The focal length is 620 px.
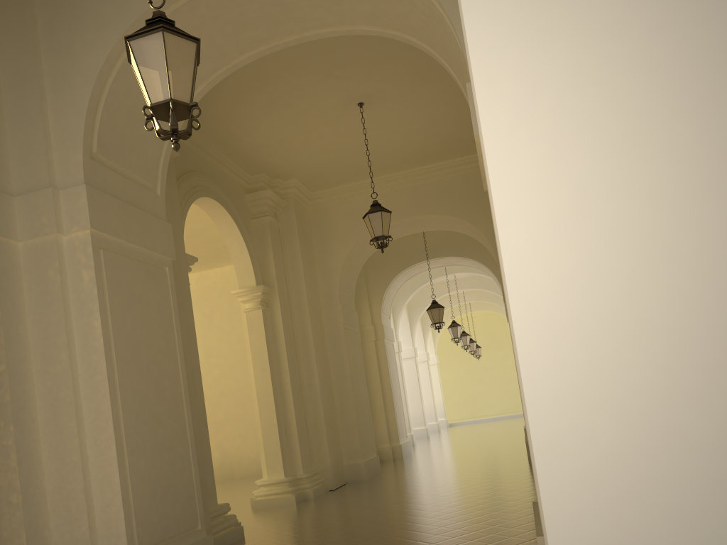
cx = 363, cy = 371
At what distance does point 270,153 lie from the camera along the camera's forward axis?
11.7 meters

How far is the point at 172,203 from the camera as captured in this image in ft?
29.2

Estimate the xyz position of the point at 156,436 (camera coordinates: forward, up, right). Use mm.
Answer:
(6296, -653, -2096)

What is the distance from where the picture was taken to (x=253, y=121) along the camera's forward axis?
10406 millimetres

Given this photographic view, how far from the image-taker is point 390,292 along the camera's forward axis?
18983 mm

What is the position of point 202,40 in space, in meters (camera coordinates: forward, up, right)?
(6.35, 3.39, -1.64)

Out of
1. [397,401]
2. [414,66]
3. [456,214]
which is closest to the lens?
[414,66]

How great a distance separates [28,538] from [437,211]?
10.5 m

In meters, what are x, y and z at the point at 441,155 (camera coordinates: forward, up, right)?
(12.98, 4.52, 1.62)

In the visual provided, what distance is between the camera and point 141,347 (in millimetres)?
6283

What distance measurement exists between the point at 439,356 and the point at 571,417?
131 ft

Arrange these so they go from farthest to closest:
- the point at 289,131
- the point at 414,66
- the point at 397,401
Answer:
the point at 397,401 → the point at 289,131 → the point at 414,66

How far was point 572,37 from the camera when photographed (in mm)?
431

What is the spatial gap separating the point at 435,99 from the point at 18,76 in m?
6.72

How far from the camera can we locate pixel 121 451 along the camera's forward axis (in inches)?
225

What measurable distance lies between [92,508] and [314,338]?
8.00 meters

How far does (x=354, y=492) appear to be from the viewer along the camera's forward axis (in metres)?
12.1

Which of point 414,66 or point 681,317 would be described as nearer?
point 681,317

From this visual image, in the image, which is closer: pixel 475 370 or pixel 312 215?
pixel 312 215

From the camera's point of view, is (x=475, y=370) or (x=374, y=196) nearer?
(x=374, y=196)

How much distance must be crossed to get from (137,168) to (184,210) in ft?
10.5

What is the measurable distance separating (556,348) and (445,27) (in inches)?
229

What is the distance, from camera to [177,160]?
998 centimetres
